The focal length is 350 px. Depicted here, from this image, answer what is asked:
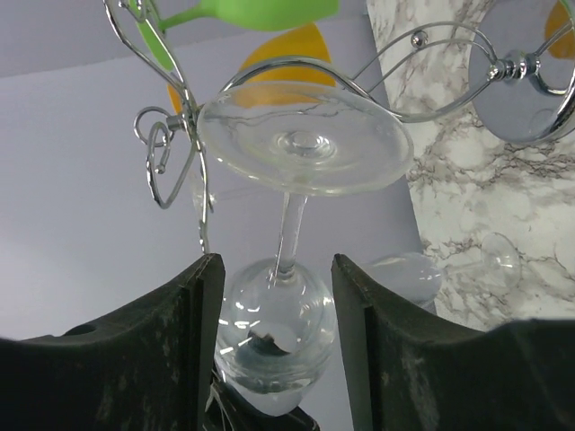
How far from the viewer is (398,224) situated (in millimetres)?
692

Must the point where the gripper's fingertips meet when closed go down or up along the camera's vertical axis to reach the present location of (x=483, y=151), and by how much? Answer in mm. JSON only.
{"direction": "up", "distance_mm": 100}

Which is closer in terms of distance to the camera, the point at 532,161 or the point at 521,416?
the point at 521,416

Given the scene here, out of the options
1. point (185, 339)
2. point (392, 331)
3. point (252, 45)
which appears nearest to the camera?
point (392, 331)

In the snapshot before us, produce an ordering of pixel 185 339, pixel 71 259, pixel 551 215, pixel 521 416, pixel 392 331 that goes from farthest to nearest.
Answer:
pixel 71 259 > pixel 551 215 > pixel 185 339 > pixel 392 331 > pixel 521 416

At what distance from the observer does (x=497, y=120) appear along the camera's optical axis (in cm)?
35.9

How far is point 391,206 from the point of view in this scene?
0.695 metres

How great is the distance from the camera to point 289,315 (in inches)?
6.45

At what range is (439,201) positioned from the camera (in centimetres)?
54.9

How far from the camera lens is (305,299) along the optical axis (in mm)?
165

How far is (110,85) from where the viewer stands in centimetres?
69.5

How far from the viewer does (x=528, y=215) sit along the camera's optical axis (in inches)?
14.57

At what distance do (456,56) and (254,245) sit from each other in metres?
0.447

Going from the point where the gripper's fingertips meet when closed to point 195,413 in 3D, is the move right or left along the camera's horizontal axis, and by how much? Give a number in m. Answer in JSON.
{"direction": "left", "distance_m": 0.021}

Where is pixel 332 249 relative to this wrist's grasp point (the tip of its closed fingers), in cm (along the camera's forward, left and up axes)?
(53.4, -8.8, -4.1)

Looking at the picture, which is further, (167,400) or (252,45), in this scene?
(252,45)

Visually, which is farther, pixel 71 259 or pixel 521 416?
pixel 71 259

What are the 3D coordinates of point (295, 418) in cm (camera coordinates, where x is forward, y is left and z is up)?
(22.6, -0.3, -13.0)

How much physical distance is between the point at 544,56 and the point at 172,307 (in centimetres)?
35.4

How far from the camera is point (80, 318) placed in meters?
0.653

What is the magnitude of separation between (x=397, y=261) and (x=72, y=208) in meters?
0.605

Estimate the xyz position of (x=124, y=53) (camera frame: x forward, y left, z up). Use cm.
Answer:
(69.5, 33.1, 32.9)

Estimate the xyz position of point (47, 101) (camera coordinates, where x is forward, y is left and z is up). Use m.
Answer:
(0.685, 0.479, 0.229)

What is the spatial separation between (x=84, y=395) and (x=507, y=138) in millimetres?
406

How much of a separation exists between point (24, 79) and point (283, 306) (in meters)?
0.802

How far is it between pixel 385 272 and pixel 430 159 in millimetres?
235

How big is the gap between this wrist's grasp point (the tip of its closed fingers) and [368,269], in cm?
28.4
